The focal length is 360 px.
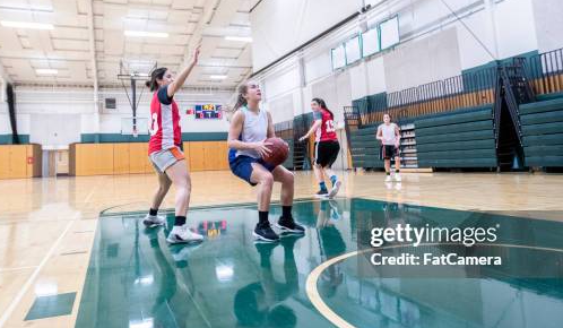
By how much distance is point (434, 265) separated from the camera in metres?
1.79

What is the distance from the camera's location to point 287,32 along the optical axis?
15543mm

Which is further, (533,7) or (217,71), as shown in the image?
(217,71)

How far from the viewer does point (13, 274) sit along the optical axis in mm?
2068

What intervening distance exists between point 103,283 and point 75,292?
14 centimetres

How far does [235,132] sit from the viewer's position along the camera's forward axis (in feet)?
9.36

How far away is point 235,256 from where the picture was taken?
223 centimetres

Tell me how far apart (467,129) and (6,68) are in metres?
22.0

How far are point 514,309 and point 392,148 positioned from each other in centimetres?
637

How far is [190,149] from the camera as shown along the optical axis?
2417cm

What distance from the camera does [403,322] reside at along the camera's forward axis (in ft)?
3.78

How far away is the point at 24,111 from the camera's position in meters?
21.7

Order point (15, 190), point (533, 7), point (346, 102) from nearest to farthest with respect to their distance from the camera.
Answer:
point (533, 7)
point (15, 190)
point (346, 102)

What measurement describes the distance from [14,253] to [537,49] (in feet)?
32.7

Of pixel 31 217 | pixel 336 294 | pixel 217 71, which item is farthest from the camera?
pixel 217 71

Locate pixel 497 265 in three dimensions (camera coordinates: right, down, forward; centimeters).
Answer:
(106, 49, 168)

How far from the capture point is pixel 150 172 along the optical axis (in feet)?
75.1

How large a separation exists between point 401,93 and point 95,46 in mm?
14181

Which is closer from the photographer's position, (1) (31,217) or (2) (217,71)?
(1) (31,217)

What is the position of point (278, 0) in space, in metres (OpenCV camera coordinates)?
(-0.09, -6.48, 14.42)

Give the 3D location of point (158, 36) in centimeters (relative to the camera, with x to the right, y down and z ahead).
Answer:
(-556, -577, 1667)

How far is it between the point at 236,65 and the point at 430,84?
13.0 meters

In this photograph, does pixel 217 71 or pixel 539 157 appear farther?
pixel 217 71
